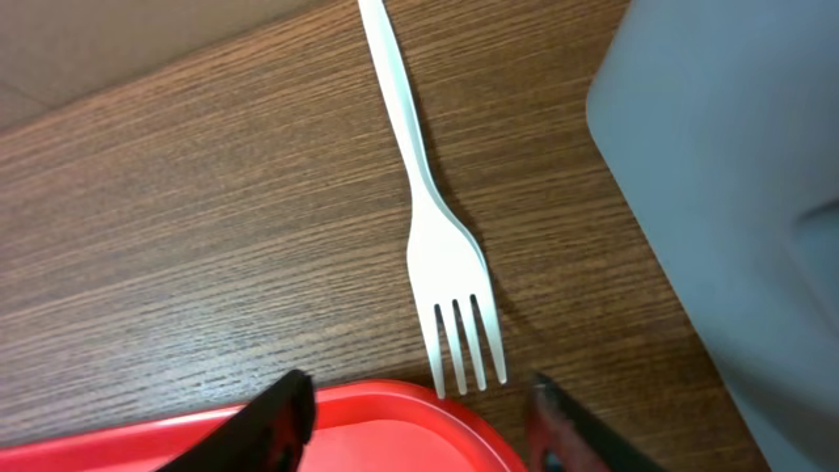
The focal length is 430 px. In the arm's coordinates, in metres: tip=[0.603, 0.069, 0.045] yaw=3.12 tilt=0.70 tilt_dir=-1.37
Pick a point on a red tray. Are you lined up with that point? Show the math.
Red tray: at (388, 430)
Where the gripper would land, going straight down: (443, 375)
Offset right in the picture ≈ -0.018 m
Offset up in the picture ≈ -0.017 m
Picture right, in the arm's axes = (cos(yaw), sin(yaw)) = (cos(3.12), sin(3.12)) = (-1.000, 0.022)
Picture up, in the arm's axes = (-sin(yaw), cos(yaw)) = (-0.022, -1.000)
Move = offset right × picture right + offset up × picture up = -0.018 × (-1.000, 0.022) + (-0.017) × (-0.022, -1.000) = (0.018, 0.017) m
Goal = tip + move = (0.603, 0.069) + (0.018, 0.017) = (0.621, 0.086) m
Length of the move = √(0.018² + 0.017²) = 0.025 m
Lined up (within 0.02 m)? 0.025 ≥ 0.02, so no
